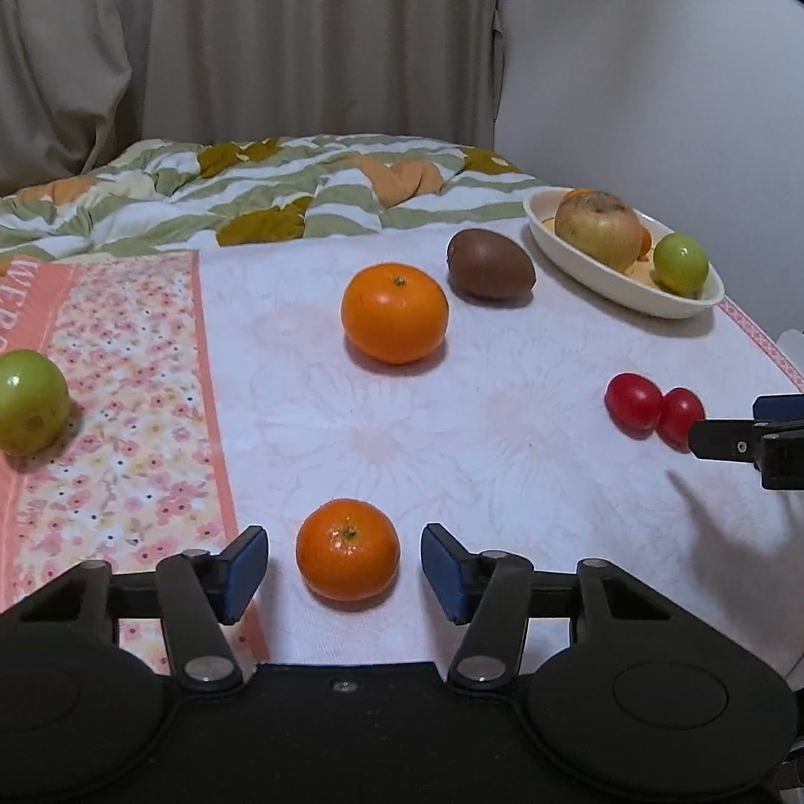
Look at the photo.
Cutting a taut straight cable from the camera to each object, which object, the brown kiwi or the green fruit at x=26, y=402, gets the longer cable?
The brown kiwi.

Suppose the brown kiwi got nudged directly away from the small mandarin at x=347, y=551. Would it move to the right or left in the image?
Right.

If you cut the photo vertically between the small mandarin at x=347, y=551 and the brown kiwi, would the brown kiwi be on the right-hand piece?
Yes.

